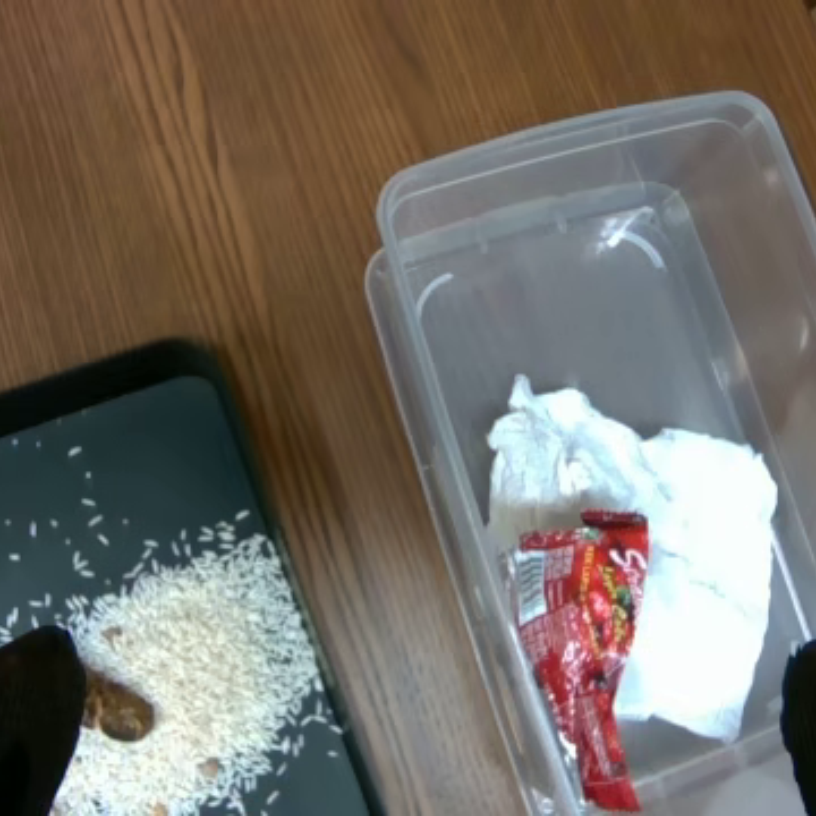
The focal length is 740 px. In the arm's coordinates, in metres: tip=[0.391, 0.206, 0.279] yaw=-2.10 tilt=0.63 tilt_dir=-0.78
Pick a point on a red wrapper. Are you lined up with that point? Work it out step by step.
Red wrapper: at (579, 565)
Spot straight below the gripper: (337, 562)
Error right in the image ≈ 0.104 m
Error up in the image ≈ 0.002 m
Image right, in the arm's axes = (cos(yaw), sin(yaw)) = (cos(-2.10), sin(-2.10)) = (-0.505, -0.863)
Image up, in the arm's axes = (-sin(yaw), cos(yaw)) = (0.863, -0.505)
Move = error right × image right + error up × image up = 0.104 × (-0.505, -0.863) + 0.002 × (0.863, -0.505) = (-0.051, -0.091) m
New position = tip + move = (0.391, 0.206) + (-0.051, -0.091) = (0.340, 0.115) m
Distance to move = √((-0.051)² + (-0.091)²) = 0.104 m
Lined up (within 0.02 m)? 0.104 ≥ 0.02, so no
